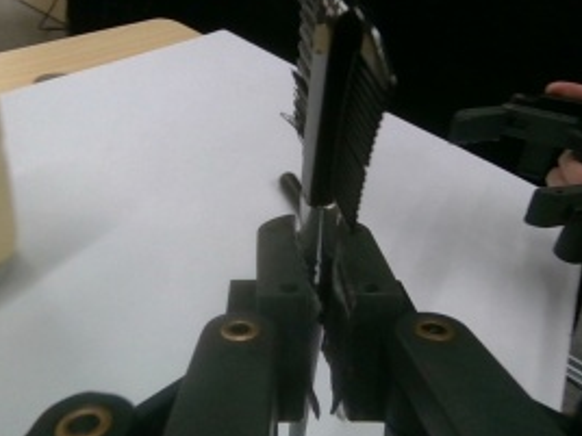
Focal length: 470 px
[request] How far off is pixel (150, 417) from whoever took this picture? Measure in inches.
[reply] 2.4 in.
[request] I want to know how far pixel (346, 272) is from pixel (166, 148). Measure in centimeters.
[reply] 34.7 cm.
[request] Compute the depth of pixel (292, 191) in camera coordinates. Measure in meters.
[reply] 0.393 m.
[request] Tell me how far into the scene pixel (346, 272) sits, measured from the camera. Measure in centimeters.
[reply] 8.3 cm.
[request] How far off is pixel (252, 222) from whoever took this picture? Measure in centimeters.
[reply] 36.4 cm.
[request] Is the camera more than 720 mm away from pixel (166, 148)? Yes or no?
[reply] No.
